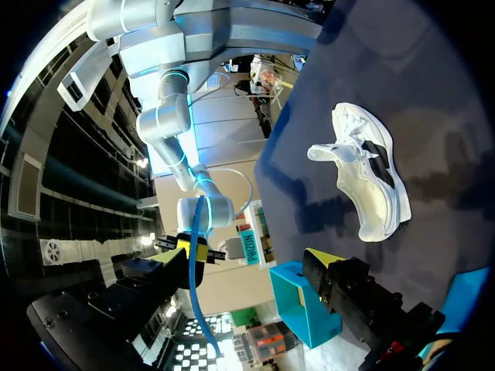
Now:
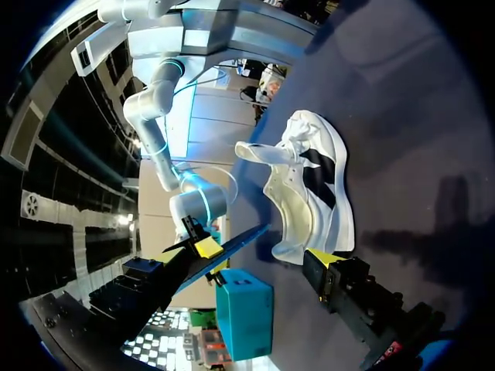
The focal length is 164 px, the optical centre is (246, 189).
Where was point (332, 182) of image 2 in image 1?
[388, 167]
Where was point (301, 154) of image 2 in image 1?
[362, 148]
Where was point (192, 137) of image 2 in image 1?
[200, 144]
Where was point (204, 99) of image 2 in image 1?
[202, 103]
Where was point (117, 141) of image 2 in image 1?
[121, 167]
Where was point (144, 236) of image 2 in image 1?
hidden
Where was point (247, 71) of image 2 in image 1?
[236, 66]
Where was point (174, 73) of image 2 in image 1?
[182, 83]
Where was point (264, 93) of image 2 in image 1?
[259, 83]
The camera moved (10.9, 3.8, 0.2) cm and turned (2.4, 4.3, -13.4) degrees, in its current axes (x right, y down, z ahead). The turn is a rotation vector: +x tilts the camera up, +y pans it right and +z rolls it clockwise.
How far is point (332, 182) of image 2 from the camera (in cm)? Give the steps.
Match in image 1: (388, 167)
Lens distortion: too large to triangulate
Depth by eye ≈ 22.3 cm
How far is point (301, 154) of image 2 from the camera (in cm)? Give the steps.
Match in image 1: (362, 148)
Lens distortion: too large to triangulate
Depth by eye ≈ 24.3 cm
